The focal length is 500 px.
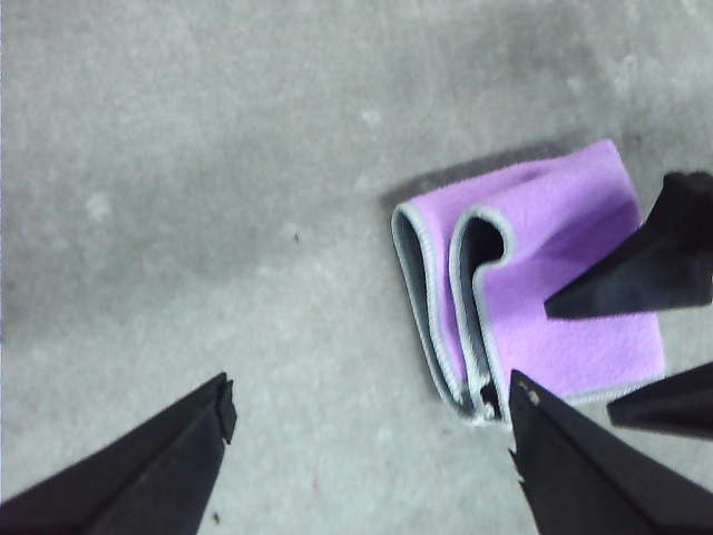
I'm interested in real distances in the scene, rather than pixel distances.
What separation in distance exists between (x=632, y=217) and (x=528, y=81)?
3.65 inches

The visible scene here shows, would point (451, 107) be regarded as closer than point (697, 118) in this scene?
Yes

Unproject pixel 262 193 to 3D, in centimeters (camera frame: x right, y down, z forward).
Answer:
(-4.9, -3.3, 22.7)

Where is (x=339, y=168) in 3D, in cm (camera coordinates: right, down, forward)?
(-1.5, -4.7, 24.1)

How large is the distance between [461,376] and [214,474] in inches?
5.98

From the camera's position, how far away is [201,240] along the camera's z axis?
21.7cm

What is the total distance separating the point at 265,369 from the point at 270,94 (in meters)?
0.124

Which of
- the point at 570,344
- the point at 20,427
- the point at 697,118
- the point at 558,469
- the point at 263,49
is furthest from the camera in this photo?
the point at 697,118

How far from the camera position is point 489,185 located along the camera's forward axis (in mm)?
250

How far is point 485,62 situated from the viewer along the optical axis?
27.2 centimetres

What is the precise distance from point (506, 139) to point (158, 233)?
182mm

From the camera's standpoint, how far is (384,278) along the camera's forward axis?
24.7 cm

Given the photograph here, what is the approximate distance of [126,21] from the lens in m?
0.210

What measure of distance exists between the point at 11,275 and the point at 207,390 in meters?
0.130

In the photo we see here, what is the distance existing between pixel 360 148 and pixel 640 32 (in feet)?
0.666

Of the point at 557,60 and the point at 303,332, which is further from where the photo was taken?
the point at 557,60

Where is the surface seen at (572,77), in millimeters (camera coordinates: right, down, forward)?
(116, -109, 292)

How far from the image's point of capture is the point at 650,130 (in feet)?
1.023

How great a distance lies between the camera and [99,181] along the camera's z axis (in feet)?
0.671

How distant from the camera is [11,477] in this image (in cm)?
19.0

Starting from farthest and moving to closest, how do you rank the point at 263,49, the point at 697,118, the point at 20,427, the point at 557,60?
1. the point at 697,118
2. the point at 557,60
3. the point at 263,49
4. the point at 20,427

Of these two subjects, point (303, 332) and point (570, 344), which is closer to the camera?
point (303, 332)

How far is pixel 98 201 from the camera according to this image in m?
0.204
